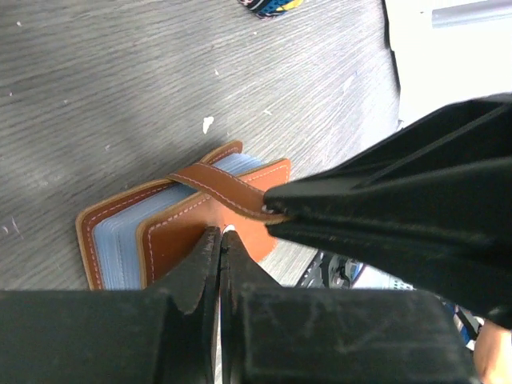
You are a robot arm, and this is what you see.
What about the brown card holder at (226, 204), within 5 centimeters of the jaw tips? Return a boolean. True
